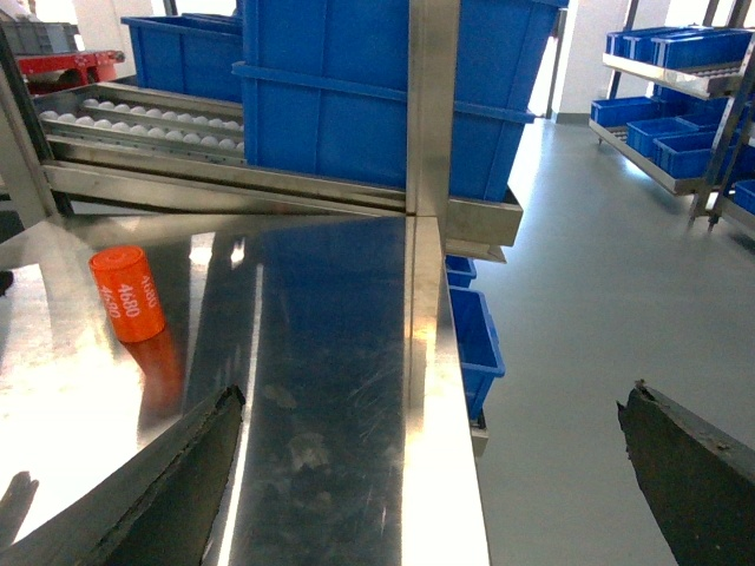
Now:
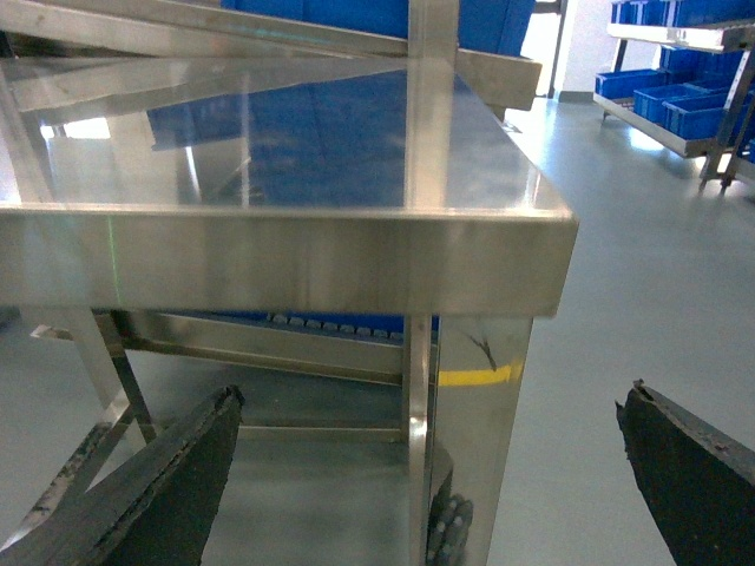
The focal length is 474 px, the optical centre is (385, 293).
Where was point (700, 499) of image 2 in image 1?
on the gripper
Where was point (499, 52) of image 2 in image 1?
[485, 197]
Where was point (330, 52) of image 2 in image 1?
[340, 205]
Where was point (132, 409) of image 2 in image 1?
hidden
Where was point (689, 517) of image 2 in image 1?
on the gripper
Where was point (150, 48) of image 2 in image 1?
[186, 203]
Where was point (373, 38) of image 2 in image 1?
[376, 191]
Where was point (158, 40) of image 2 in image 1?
[193, 197]
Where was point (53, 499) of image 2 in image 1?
out of view
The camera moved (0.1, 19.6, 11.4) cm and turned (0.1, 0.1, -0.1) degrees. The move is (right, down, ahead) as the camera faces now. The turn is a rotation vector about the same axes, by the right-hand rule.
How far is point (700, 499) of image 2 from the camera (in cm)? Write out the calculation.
Same point in image 1: it moves with the camera, so can't triangulate
Estimated depth ≈ 7.7 cm
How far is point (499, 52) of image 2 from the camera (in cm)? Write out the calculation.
Same point in image 1: (485, 197)
Lens distortion: small
Corrected for the turn = (485, 197) rotated by (-0.1, -0.1, 0.1) degrees = (484, 198)
Parallax in y = 198 − 52 = 146 px
Pixels from centre = 198 − 293 = -95 px
Depth = (focal length × move down − pixels from centre × move ahead) / parallax = (474 × 19.6 − (-95) × 11.4) / 146 = (9290.4 − (-1083)) / 146 = 10373.4 / 146 = 71.1 cm
